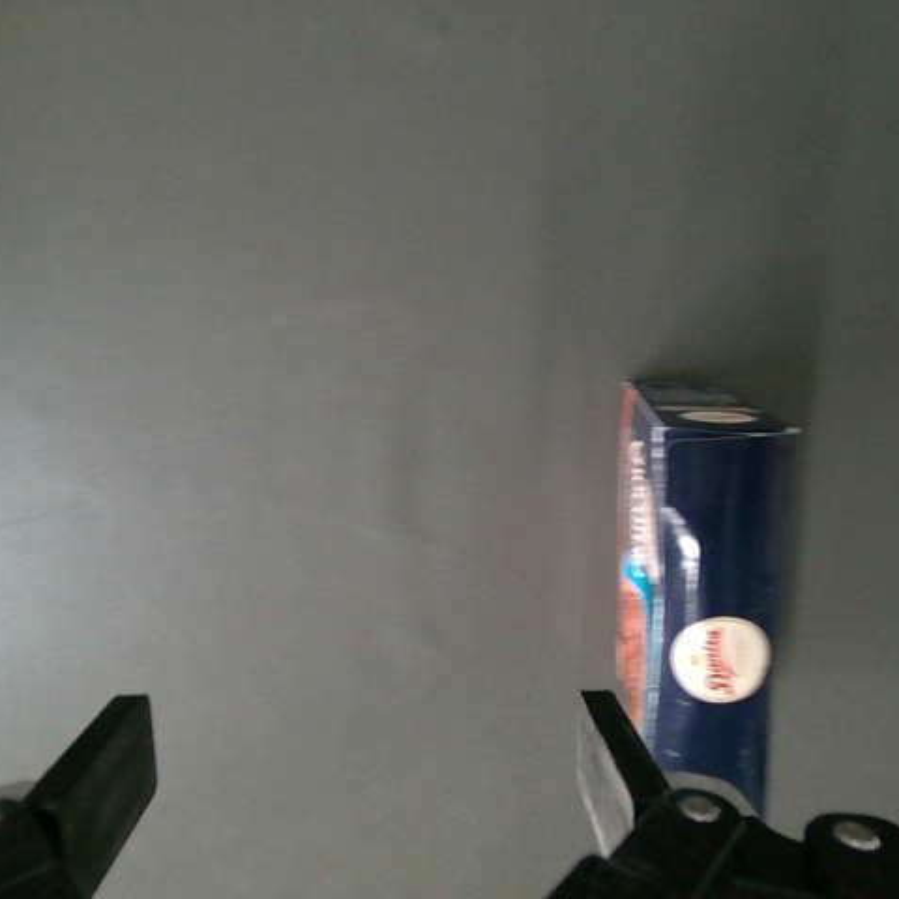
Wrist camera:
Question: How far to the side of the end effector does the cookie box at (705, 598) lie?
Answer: 10.1 cm to the right.

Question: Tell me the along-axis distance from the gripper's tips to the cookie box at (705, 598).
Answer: Approx. 5.5 cm.

